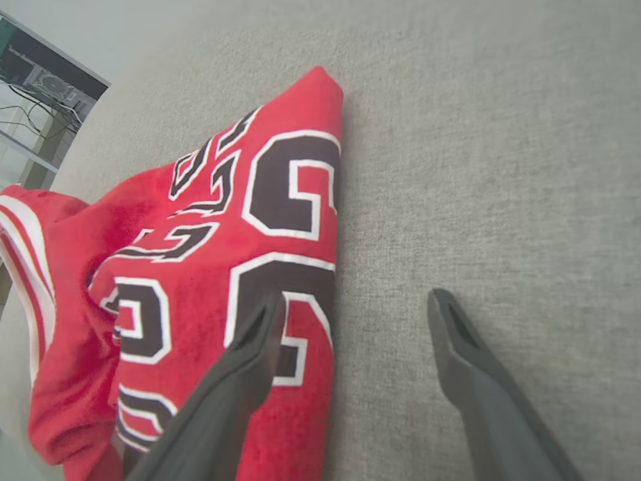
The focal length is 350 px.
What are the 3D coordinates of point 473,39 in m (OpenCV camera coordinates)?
(0.053, -0.070, 0.116)

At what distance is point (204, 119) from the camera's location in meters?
0.229

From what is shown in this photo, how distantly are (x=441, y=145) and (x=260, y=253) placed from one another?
0.067 metres

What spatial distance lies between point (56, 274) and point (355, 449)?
5.76 inches

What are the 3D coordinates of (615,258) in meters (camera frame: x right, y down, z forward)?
(0.067, 0.004, 0.073)

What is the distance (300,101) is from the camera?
0.126 m

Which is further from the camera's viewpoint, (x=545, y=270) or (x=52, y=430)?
(x=52, y=430)

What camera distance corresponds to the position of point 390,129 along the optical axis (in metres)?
0.125

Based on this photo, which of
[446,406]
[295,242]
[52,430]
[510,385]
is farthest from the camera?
[52,430]

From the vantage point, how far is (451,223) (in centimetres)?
10.0

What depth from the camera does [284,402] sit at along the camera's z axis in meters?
0.098

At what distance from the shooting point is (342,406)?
0.103 meters

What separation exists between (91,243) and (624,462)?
193 mm

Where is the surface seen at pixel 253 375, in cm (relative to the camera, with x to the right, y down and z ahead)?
(-1.4, 2.9, 7.6)

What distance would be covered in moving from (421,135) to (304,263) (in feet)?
0.191

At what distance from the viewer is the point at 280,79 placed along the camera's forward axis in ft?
0.611

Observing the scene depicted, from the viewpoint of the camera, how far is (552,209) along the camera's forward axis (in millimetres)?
84

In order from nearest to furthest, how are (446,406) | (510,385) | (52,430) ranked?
(510,385), (446,406), (52,430)

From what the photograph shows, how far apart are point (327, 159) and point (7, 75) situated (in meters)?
1.392

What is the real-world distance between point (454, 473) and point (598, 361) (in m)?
0.042

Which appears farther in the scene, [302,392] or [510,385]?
[302,392]

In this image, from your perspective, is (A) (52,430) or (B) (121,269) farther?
(A) (52,430)

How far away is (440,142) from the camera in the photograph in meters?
0.111
